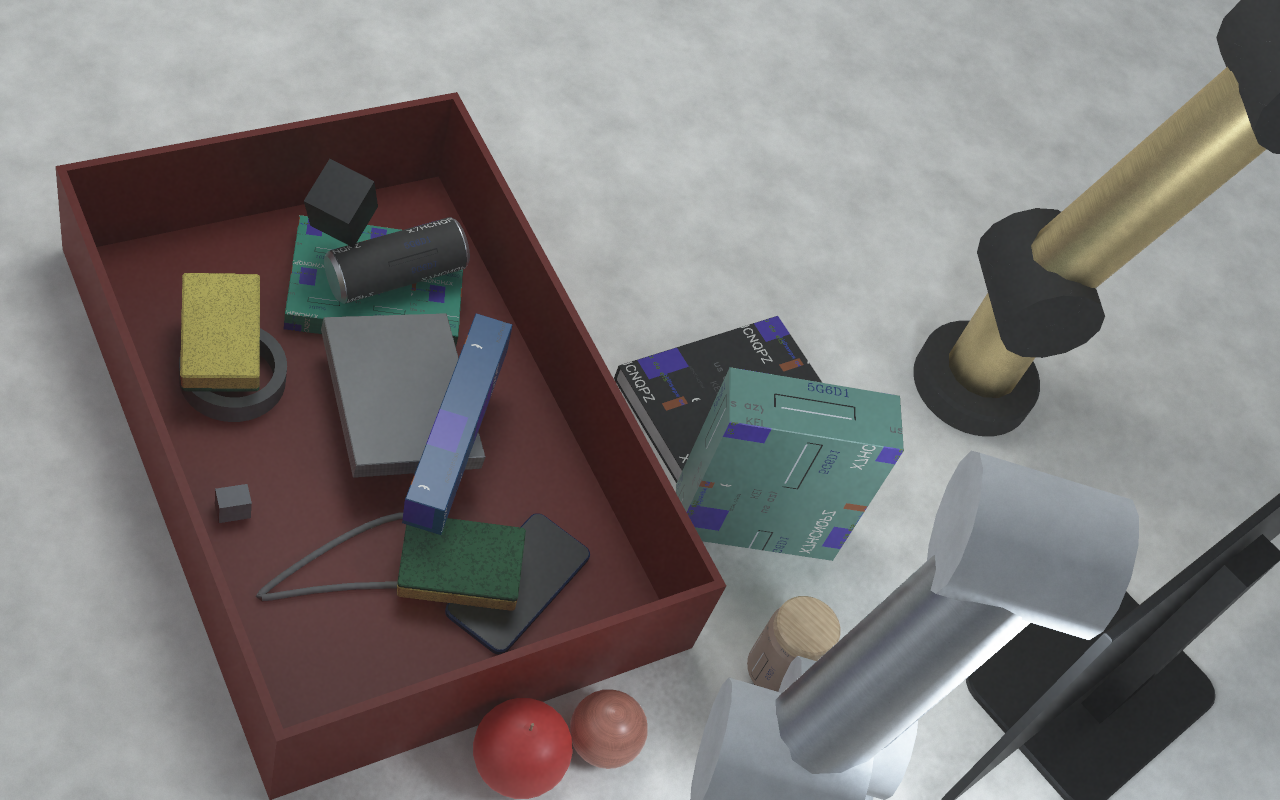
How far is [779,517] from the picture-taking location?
1546 millimetres

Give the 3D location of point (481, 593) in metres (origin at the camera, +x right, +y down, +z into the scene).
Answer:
(-0.139, 0.170, 1.456)

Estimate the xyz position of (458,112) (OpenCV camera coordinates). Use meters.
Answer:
(-0.183, -0.290, 1.675)

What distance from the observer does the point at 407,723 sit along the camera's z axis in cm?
134.9

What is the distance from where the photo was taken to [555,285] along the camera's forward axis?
1570 mm

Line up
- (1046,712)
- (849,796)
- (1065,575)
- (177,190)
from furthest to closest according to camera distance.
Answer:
(177,190) > (1046,712) > (849,796) > (1065,575)

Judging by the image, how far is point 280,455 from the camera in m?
1.534

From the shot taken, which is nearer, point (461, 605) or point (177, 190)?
point (461, 605)

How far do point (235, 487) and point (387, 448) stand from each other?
13.8 cm

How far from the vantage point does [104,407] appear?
1.524 meters

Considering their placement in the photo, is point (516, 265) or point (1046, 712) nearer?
point (1046, 712)

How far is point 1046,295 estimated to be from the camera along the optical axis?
156.5 centimetres

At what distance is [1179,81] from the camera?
2.156 metres

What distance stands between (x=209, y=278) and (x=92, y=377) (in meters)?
0.142

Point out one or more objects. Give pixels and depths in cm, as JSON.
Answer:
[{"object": "sponge", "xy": [220, 332], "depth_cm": 151.8}, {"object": "monitor", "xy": [1109, 712], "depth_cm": 154.1}]

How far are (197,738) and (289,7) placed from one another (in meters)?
0.880

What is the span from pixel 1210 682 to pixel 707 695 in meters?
0.509

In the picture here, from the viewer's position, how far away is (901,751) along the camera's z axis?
132.9 centimetres
